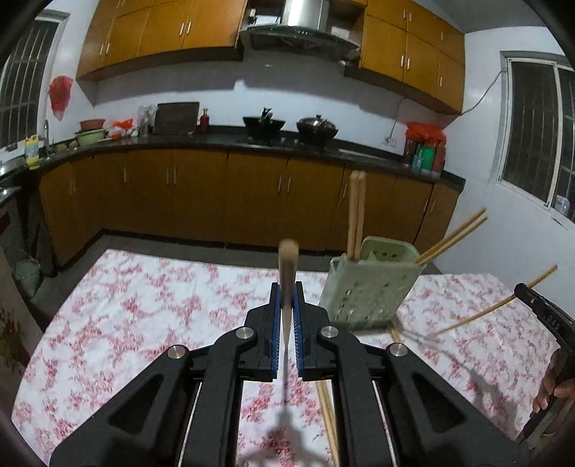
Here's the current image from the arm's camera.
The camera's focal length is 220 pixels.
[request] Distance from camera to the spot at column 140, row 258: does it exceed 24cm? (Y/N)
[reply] Y.
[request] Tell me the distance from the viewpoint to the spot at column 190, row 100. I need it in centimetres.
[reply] The spot at column 190, row 100 sits 156cm from the camera.
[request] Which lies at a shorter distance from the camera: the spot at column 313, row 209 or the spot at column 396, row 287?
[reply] Of the spot at column 313, row 209 and the spot at column 396, row 287, the camera is closer to the spot at column 396, row 287.
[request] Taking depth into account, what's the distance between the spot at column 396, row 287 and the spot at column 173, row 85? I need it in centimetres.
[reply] The segment joining the spot at column 396, row 287 and the spot at column 173, row 85 has a length of 218cm.
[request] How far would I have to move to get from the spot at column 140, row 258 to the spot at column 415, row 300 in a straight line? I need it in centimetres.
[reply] The 3D distance between the spot at column 140, row 258 and the spot at column 415, row 300 comes to 61cm.
